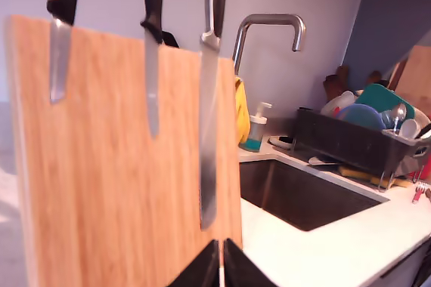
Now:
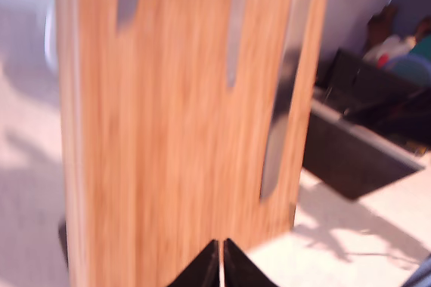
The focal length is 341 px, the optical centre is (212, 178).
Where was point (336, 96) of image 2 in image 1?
[301, 147]
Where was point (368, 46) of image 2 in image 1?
[328, 102]
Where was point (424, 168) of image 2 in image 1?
[389, 200]
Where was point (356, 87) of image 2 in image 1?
[316, 137]
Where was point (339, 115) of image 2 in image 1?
[307, 164]
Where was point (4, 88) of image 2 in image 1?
out of view
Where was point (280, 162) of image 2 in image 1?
[216, 194]
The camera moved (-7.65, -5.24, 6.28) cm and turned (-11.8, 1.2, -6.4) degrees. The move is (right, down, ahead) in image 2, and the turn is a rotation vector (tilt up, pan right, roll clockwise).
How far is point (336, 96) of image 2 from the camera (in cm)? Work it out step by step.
Same point in image 1: (301, 147)
Lens distortion: small
Without the rotation = (301, 147) rotated by (11.8, -1.2, 6.4) degrees = (304, 85)
Parallax in x = 304 - 336 = -32 px
Pixels from centre = 304 - 212 = 92 px
Depth = (focal length * move right - pixels from centre * move ahead) / parallax = (341 * (-7.65) - 92 * 6.28) / (-32) = (-2608.65 - 577.76) / (-32) = -3186.41 / (-32) = 99.6 cm
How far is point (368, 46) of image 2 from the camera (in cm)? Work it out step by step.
Same point in image 1: (328, 102)
Lens distortion: small
Without the rotation = (328, 102) rotated by (11.8, -1.2, 6.4) degrees = (340, 39)
Parallax in x = 340 - 368 = -28 px
Pixels from centre = 340 - 212 = 128 px
Depth = (focal length * move right - pixels from centre * move ahead) / parallax = (341 * (-7.65) - 128 * 6.28) / (-28) = (-2608.65 - 803.84) / (-28) = -3412.49 / (-28) = 121.9 cm
